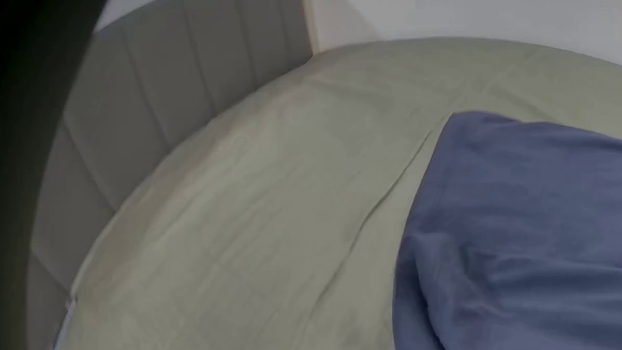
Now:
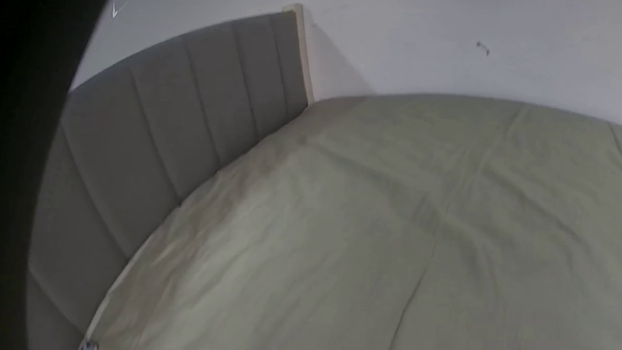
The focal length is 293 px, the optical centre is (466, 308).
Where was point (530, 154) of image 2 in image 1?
[546, 81]
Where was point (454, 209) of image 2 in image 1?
[450, 120]
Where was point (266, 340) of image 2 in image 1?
[214, 260]
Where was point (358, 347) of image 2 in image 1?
[307, 259]
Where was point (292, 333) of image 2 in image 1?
[241, 250]
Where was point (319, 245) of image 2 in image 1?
[292, 161]
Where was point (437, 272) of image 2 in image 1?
[419, 176]
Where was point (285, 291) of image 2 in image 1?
[245, 208]
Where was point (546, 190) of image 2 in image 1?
[563, 109]
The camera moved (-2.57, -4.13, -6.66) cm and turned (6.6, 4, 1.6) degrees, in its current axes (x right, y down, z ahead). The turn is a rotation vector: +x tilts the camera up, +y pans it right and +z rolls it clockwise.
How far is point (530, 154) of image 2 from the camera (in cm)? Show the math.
Same point in image 1: (546, 81)
Lens distortion: too large to triangulate
Estimated depth ≈ 48.4 cm
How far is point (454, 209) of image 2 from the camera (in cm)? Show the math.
Same point in image 1: (450, 120)
Lens distortion: too large to triangulate
Estimated depth ≈ 35.3 cm
